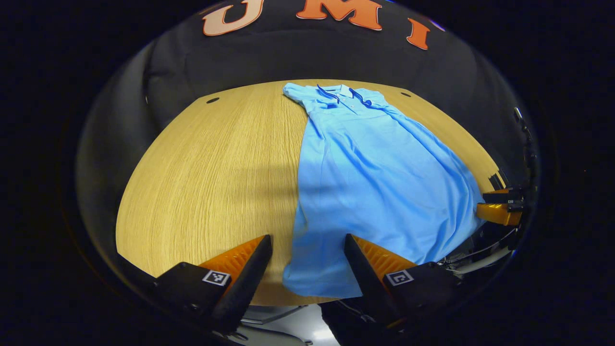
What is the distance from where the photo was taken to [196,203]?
0.17 m

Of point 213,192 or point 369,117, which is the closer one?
point 213,192

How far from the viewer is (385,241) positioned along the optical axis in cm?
13.8

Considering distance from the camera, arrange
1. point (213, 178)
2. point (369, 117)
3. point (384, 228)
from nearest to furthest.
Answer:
point (384, 228) → point (213, 178) → point (369, 117)

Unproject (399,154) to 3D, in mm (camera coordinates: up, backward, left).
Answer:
(42, -231, -159)

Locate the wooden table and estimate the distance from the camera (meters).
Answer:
(211,173), 0.211 meters

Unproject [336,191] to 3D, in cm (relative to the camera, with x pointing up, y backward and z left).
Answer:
(-2.3, -18.5, -3.6)

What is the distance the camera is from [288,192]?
19.0 cm

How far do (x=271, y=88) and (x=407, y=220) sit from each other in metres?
0.61

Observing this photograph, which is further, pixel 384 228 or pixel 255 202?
pixel 255 202

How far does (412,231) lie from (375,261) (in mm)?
93

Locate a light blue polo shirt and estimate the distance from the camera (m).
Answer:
(375, 173), 0.202 m

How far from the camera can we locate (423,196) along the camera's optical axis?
0.568 feet

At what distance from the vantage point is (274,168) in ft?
0.71

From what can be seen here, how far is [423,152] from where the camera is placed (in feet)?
0.78

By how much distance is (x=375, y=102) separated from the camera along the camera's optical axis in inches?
13.79

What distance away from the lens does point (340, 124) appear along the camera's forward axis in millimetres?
281

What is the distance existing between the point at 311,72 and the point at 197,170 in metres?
0.65

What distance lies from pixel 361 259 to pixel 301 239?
0.07m
